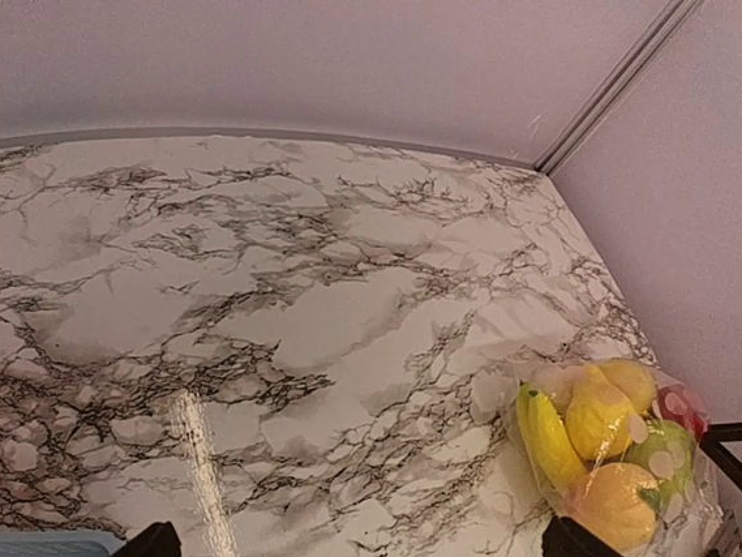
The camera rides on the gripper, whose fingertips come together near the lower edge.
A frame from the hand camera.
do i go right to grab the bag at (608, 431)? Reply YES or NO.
YES.
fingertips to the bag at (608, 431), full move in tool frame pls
Right 20.6 cm, down 12.6 cm and forward 19.2 cm.
